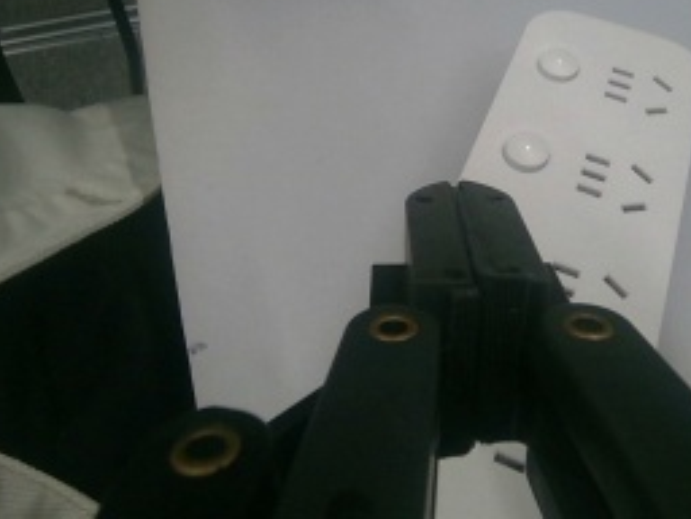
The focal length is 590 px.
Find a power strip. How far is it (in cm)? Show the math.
Pixel: (584, 147)
Edge pixels: (479, 136), (681, 197)
Size in pixels = √((681 - 479)² + (197 - 136)²) = 211 px
Physical size ≈ 6.6 cm
Depth = focal length × physical size / size in pixels = 590 × 6.6 / 211 = 18.5 cm
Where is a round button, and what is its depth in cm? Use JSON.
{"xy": [524, 147], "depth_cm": 19.0}
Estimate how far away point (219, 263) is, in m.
0.20
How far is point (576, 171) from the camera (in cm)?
18.8
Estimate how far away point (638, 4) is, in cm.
28.5
